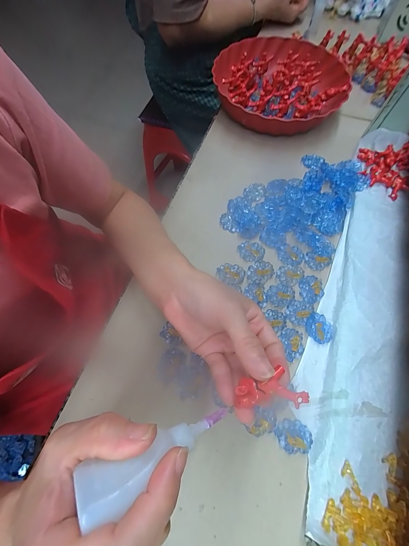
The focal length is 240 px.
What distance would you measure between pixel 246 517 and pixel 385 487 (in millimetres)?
136

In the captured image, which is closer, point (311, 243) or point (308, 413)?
point (308, 413)

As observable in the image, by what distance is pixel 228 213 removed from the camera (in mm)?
361

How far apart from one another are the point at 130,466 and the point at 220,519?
18.8cm

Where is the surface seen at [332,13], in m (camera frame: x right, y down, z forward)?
(0.311, -0.628, 0.571)

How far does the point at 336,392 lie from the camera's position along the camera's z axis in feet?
0.86

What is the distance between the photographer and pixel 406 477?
0.750ft

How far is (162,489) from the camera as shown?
10.9 cm

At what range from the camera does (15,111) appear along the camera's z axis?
17.1 centimetres

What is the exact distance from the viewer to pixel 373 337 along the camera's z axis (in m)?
0.28

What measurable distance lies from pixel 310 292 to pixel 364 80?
0.48m

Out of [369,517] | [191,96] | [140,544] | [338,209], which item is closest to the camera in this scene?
[140,544]

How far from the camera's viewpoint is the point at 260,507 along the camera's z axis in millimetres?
234

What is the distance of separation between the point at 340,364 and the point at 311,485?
123 mm

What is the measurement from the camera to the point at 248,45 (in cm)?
44.6

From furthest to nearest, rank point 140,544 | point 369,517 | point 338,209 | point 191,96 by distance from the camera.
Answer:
point 191,96 → point 338,209 → point 369,517 → point 140,544

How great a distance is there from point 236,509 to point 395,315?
27.6 cm

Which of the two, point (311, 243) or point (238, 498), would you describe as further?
point (311, 243)

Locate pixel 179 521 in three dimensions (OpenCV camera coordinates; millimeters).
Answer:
(-25, 241, 229)

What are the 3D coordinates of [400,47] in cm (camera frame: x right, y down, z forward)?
(37.7, -43.4, 45.3)

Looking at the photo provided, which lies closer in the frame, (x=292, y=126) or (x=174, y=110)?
(x=292, y=126)

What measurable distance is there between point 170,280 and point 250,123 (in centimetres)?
36.0

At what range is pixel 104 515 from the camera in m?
0.10
